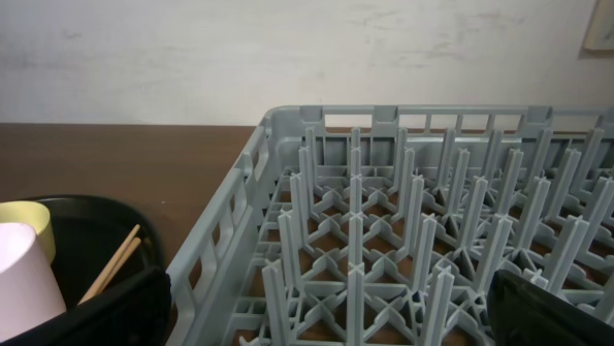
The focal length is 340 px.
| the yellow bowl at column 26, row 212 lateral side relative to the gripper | left |
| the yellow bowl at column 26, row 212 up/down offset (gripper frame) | down by 11.4 cm |
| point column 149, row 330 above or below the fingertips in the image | below |
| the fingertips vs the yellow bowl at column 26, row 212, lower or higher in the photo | lower |
